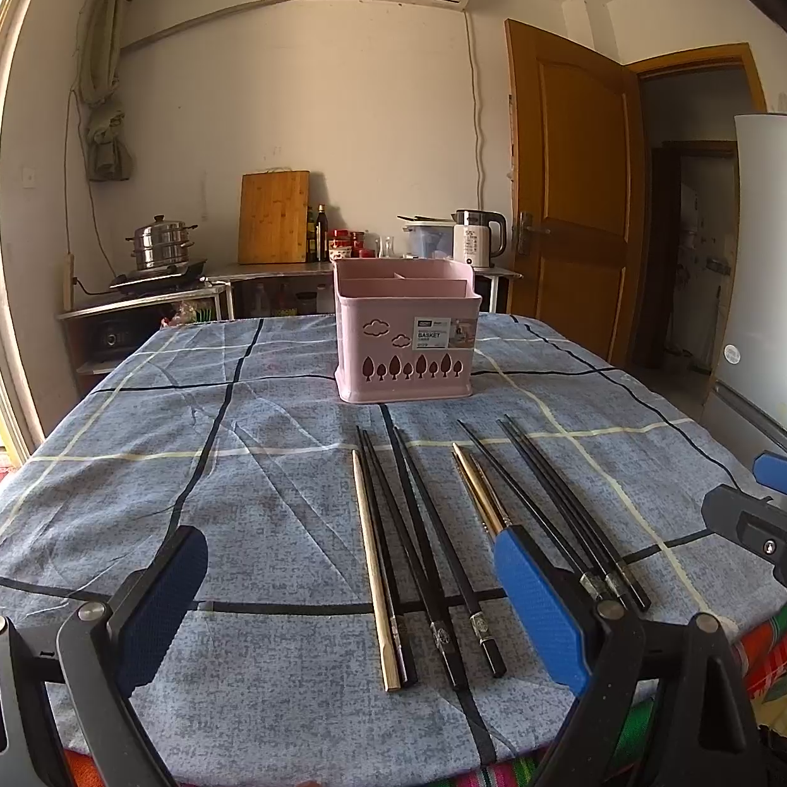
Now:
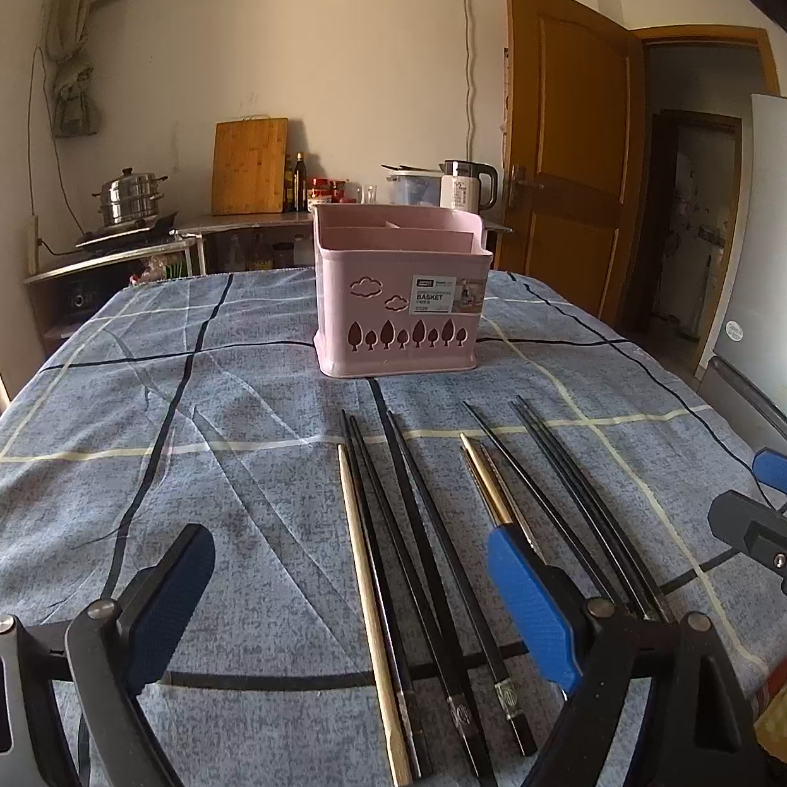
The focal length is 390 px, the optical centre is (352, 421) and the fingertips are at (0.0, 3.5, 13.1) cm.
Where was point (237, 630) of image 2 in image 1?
[268, 573]
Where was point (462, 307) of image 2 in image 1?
[457, 343]
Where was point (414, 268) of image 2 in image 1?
[415, 311]
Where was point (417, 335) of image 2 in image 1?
[419, 368]
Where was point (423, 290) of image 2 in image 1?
[423, 330]
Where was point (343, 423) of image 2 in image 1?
[357, 435]
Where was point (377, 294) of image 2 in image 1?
[385, 334]
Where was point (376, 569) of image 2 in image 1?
[378, 535]
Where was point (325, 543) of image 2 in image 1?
[339, 517]
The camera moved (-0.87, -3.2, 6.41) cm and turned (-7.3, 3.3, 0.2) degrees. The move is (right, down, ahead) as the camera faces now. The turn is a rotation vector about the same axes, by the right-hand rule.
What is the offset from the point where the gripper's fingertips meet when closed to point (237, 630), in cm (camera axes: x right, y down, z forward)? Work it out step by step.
Same point in image 1: (268, 573)
Lens distortion: too large to triangulate
Depth ≈ 14.8 cm
Right of the camera ≈ -5.1 cm
Down from the camera ≈ 9.2 cm
Offset = (right, down, depth) - fingertips = (-5.1, 9.2, 14.8) - (0.0, 3.5, 13.1) = (-5.1, 5.7, 1.7) cm
Would the fingertips close on that exact spot? no
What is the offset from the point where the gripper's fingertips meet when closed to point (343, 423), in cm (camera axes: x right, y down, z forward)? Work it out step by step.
Same point in image 1: (357, 435)
Lens distortion: small
With the camera's turn undone = (357, 435) rotated by (7.3, -3.3, -0.2) degrees = (334, 385)
Parallax in y = 385 - 423 = -38 px
Pixels from centre = 385 - 421 = -36 px
Depth = (focal length * move down - pixels from centre * move ahead) / parallax = (390 * (-3.2) - (-36) * 6.41) / (-38) = (-1248 - (-230.76)) / (-38) = -1017.24 / (-38) = 26.8 cm
Right of the camera = (x - centre x) * depth / focal length = (343 - 352) * 26.8 / 390 = -0.6 cm
Down from the camera = (y - centre y) * depth / focal length = (423 - 421) * 26.8 / 390 = 0.1 cm
Offset = (right, down, depth) - fingertips = (-0.6, 0.1, 26.8) - (0.0, 3.5, 13.1) = (-0.6, -3.4, 13.7) cm
Would the fingertips close on that exact spot? no
